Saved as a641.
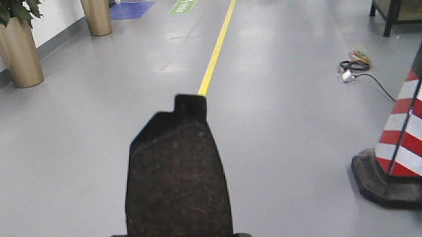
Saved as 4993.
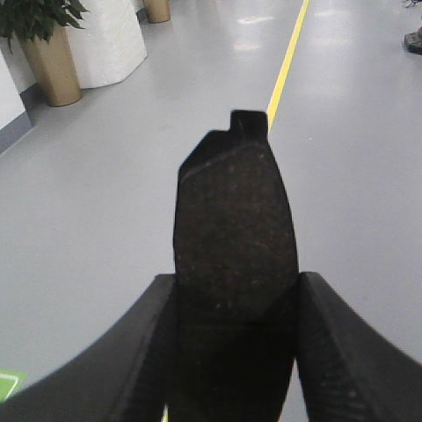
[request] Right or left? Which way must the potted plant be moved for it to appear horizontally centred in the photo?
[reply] Right
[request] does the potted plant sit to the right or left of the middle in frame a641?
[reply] Left
